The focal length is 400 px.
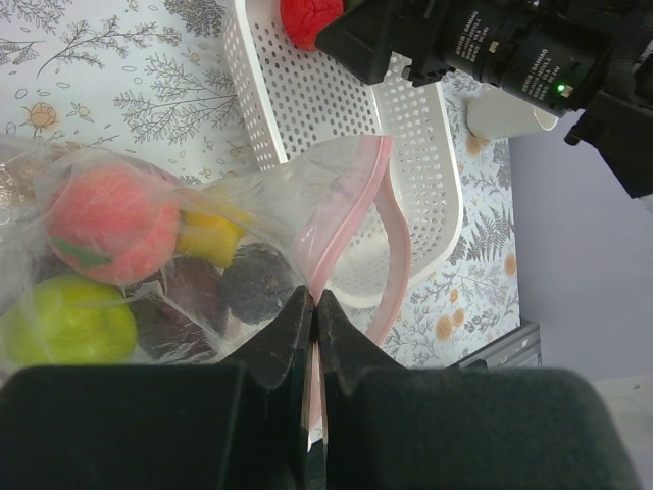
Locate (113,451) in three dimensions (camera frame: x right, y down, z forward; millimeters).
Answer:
(-15, 15, 29)

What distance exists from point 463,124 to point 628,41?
417 millimetres

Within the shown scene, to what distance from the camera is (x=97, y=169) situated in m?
0.23

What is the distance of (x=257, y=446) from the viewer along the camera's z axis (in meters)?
0.04

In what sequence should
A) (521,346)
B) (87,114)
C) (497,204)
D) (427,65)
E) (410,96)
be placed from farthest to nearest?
(521,346), (497,204), (410,96), (87,114), (427,65)

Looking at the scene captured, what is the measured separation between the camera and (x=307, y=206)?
0.551ft

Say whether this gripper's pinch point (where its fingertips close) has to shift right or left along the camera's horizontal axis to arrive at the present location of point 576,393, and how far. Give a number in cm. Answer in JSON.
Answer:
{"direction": "right", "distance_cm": 2.3}

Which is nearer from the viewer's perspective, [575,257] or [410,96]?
[410,96]

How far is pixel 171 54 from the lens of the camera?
371 mm

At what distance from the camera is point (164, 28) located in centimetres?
36.6

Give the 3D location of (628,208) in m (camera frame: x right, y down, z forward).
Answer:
(0.499, -0.065, 0.637)

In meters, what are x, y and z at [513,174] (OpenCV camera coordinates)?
(0.375, -0.143, 0.763)

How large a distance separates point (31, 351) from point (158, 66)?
0.870 ft

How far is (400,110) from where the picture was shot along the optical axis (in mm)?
505

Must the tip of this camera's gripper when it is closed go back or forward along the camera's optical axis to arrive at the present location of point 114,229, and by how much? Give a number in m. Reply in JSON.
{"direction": "forward", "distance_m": 0.078}

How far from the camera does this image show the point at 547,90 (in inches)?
10.55

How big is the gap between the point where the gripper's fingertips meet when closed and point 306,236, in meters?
0.02

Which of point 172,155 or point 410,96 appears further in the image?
point 410,96

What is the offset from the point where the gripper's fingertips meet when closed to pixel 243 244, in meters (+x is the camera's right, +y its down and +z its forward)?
(-0.048, -0.021, 0.115)

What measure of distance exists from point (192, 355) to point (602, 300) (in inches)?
28.09

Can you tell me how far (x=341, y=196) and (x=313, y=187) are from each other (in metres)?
0.02

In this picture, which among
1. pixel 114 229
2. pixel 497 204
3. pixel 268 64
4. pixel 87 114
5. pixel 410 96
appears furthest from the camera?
pixel 497 204

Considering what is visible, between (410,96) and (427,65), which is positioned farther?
(410,96)

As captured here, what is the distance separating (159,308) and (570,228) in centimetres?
71.2

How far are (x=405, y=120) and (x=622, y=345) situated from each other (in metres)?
0.56

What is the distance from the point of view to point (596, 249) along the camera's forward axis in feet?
2.25

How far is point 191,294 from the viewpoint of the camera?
0.916ft
